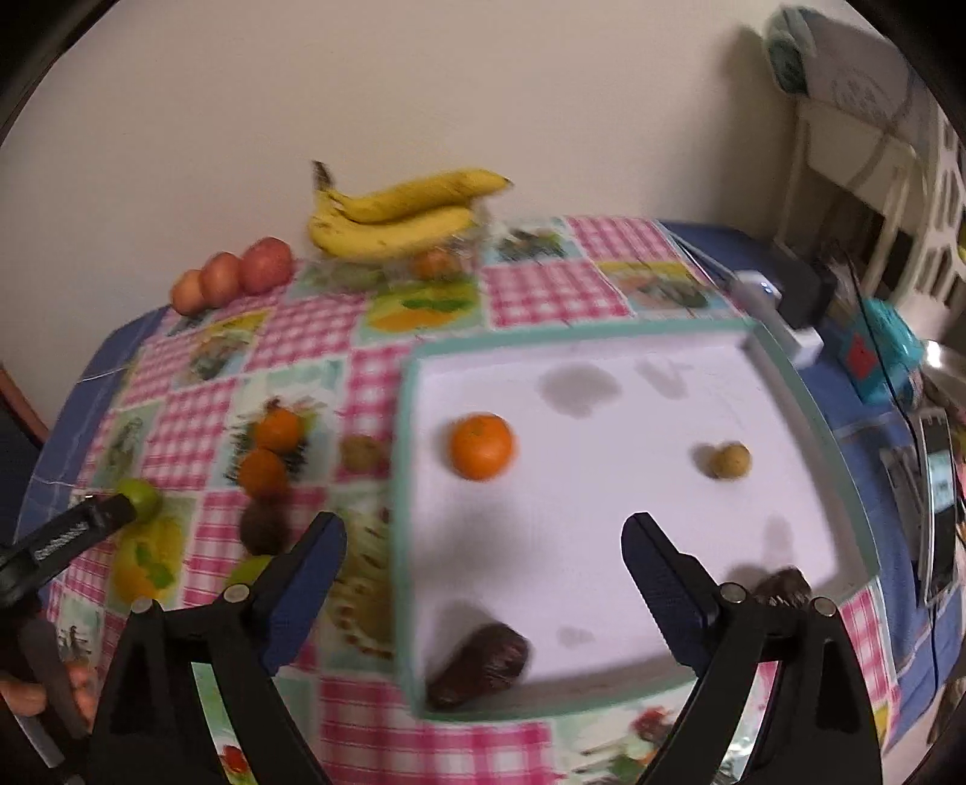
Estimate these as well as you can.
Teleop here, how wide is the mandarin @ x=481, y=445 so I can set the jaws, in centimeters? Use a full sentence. Side to side, the width of the mandarin @ x=481, y=445 is about 4.0 cm.
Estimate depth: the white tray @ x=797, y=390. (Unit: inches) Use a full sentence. The range from the camera to the white tray @ x=797, y=390 is 8.3 in.
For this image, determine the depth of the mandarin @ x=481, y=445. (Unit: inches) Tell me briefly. From the lens, the mandarin @ x=481, y=445 is about 8.0 in away.
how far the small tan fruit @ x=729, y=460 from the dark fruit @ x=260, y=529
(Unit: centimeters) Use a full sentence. A string stretched from the small tan fruit @ x=729, y=460 to the dark fruit @ x=260, y=529 would measure 28.9 cm.
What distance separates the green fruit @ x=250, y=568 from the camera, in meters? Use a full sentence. In this image, the depth of the green fruit @ x=250, y=568 is roughly 0.165 m.
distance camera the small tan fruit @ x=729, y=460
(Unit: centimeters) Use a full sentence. In this image, the depth of the small tan fruit @ x=729, y=460 is roughly 18.8 cm.
